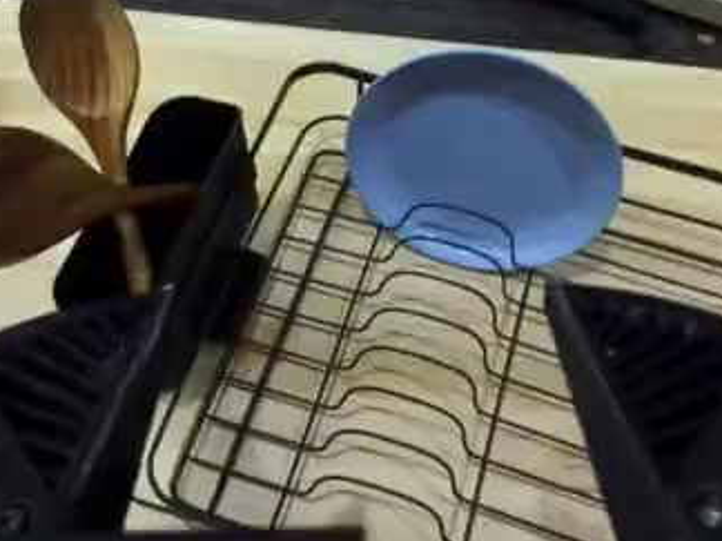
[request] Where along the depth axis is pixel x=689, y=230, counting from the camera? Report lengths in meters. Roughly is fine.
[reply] 0.61 m.
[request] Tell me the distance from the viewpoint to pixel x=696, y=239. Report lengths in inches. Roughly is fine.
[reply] 24 in.
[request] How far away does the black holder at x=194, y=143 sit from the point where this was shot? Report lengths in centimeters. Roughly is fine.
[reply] 51 cm.
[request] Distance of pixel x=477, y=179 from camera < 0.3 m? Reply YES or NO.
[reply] NO.
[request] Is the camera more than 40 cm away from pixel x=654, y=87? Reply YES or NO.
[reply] YES.
